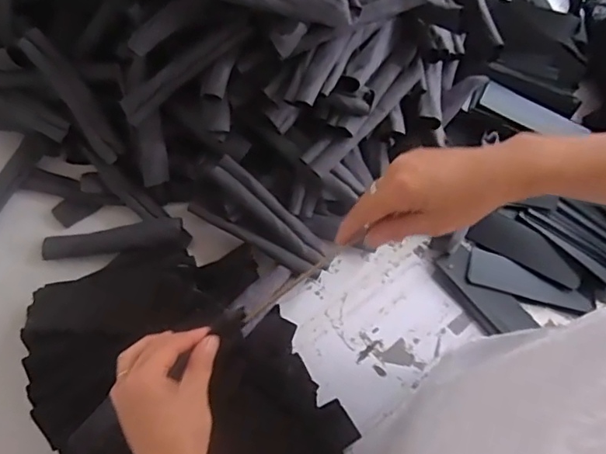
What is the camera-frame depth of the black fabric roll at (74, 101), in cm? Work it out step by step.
Opposite edges: (27, 31), (117, 155)
Real span across the view ~ 19.7 cm
Span in pixels = sqrt((117 - 27)**2 + (155 - 31)**2) = 153 px
Focal length ~ 530 px
Distance from the camera = focal length * real span / span in pixels = 530 * 19.7 / 153 = 68.2 cm
